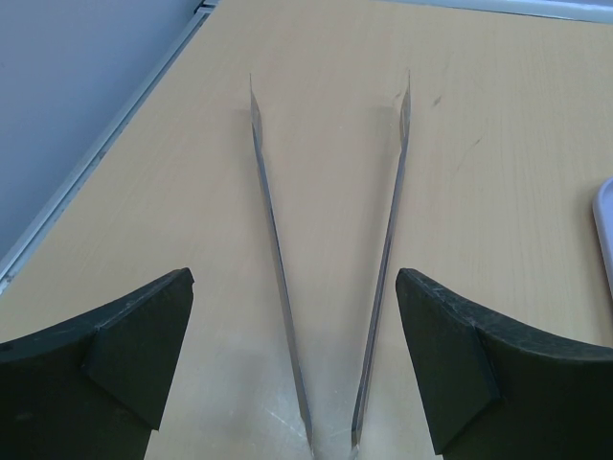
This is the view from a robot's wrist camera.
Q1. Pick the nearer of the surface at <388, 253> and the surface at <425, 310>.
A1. the surface at <425, 310>

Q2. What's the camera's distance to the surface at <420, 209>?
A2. around 26.2 cm

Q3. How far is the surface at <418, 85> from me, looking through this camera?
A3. around 33.5 cm

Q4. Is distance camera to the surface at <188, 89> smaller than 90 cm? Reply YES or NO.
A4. YES

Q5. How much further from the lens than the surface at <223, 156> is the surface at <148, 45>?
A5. around 10.2 cm

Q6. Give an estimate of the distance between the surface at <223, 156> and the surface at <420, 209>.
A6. around 15.6 cm

